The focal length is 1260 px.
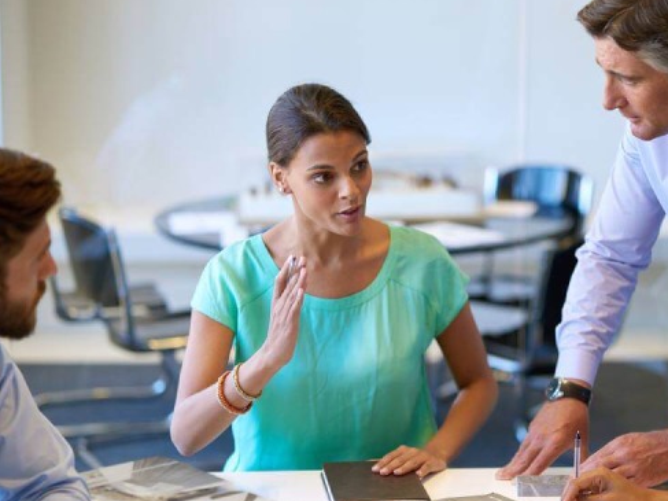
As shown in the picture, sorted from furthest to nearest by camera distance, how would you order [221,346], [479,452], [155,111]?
[155,111], [479,452], [221,346]

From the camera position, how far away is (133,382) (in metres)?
5.59

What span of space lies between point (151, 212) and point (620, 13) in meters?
3.63

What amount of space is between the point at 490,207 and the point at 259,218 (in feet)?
3.08

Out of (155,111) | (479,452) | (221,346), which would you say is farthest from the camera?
(155,111)

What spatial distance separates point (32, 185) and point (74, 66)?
393 centimetres

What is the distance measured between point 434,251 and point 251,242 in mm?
348

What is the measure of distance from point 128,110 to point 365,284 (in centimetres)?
331

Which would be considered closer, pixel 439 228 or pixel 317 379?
pixel 317 379

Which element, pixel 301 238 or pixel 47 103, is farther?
pixel 47 103

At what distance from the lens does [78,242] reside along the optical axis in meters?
4.52

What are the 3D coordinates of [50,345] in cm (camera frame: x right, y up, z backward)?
(-127, -43, -576)

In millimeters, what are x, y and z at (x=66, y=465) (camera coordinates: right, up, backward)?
(-372, -300, -1774)

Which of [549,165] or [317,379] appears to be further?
[549,165]

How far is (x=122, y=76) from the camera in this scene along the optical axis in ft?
17.8

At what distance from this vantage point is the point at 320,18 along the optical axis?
217 inches

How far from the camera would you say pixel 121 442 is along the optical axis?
477 centimetres

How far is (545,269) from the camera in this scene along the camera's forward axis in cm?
422

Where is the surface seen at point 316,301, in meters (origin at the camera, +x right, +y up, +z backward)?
(-0.03, -0.09, -2.32)

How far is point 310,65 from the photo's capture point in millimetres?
5572

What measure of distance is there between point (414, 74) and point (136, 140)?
4.09ft

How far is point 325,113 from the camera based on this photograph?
2.28 m

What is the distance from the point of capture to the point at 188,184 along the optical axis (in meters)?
5.53
